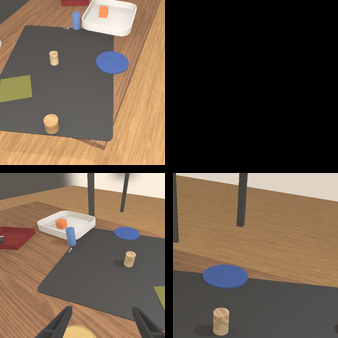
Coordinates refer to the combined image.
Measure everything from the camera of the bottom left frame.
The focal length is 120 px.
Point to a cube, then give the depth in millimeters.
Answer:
[61, 223], 488 millimeters

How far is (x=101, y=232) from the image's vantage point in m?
0.477

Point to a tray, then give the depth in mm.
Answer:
(71, 221), 560 mm

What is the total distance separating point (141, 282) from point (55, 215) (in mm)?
495

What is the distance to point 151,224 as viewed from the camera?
84.34 inches

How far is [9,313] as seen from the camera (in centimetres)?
25.5

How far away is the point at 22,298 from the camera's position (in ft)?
0.907

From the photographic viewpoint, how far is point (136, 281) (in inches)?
10.81

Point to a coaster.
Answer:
[126, 233]

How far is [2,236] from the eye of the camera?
48.1 centimetres

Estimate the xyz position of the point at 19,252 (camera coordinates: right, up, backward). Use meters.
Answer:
(-0.201, 0.011, -0.412)

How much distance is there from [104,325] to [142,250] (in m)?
0.266

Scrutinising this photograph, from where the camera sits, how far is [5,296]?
0.286m

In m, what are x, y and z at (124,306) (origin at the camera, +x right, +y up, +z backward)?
(0.091, -0.107, -0.232)

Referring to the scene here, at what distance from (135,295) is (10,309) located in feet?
0.877

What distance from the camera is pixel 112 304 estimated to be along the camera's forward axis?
9.43 inches

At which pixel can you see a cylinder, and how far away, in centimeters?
[129, 259], 29.5 centimeters
